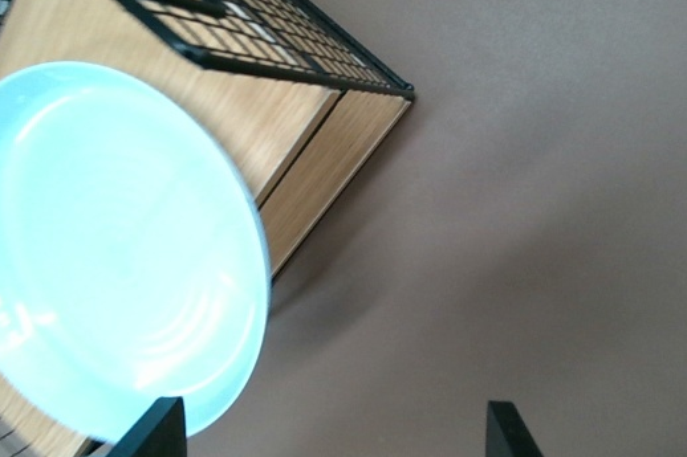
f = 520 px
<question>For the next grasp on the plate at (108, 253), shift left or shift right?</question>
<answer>Left</answer>
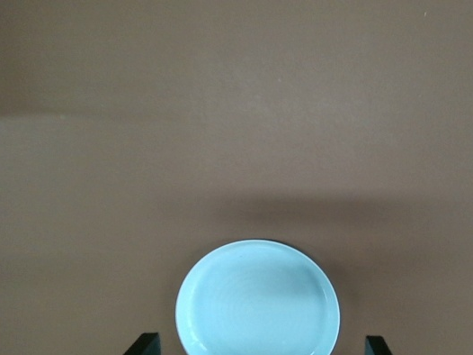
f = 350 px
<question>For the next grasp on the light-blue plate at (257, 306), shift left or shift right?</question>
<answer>Left</answer>
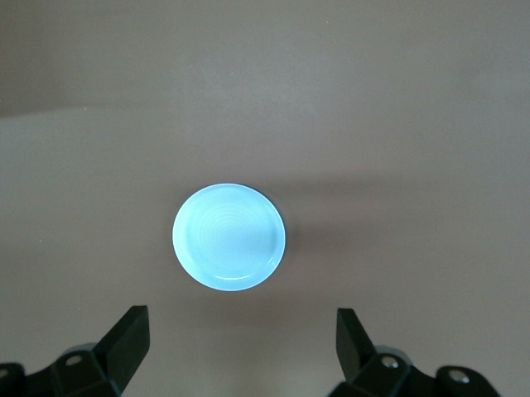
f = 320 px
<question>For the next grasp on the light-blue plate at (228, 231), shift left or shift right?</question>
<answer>Left</answer>
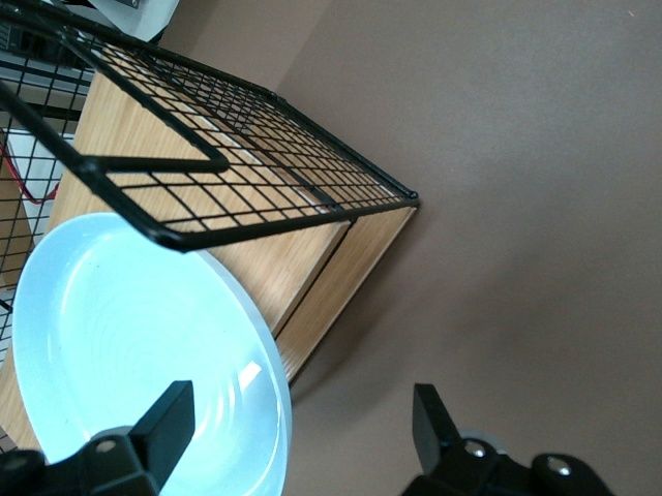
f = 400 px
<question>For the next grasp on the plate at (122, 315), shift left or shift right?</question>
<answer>Left</answer>
